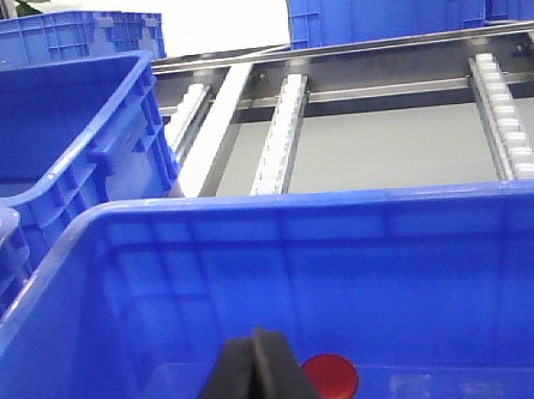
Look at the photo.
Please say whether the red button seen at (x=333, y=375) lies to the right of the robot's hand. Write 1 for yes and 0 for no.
1
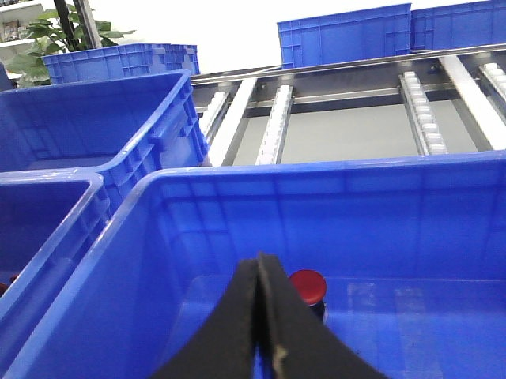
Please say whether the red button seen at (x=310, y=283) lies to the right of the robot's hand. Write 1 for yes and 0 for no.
1
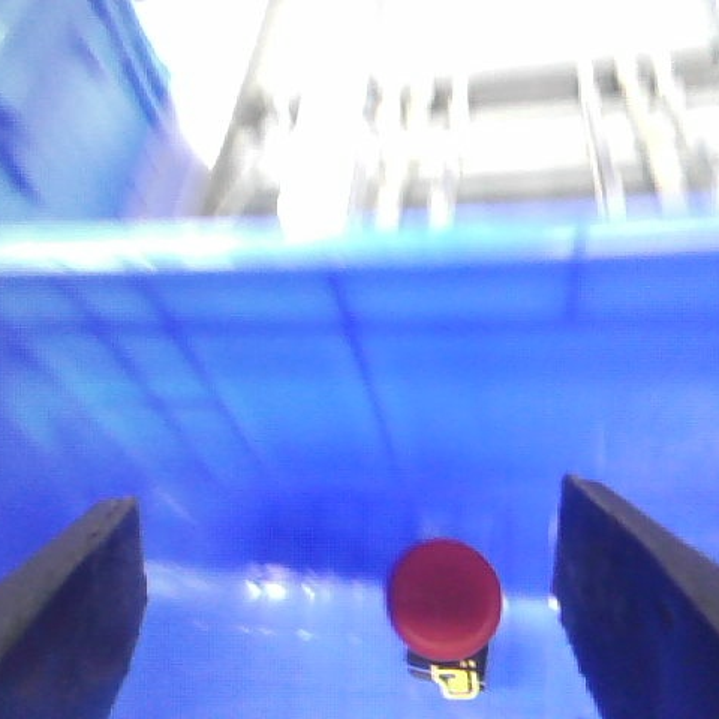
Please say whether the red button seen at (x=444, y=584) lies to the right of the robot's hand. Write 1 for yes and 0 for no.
1
